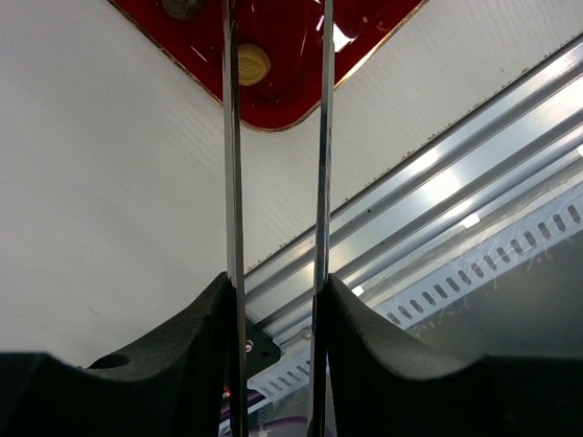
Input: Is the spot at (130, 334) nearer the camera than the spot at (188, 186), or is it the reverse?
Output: spot at (188, 186)
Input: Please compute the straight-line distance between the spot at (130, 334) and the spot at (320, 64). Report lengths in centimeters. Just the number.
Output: 27.1
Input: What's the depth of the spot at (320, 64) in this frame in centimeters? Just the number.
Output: 24.1
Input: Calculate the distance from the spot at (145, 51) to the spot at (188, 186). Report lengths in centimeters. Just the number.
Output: 8.8
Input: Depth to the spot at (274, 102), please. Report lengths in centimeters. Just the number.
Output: 25.2
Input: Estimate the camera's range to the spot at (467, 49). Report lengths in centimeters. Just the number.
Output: 24.1
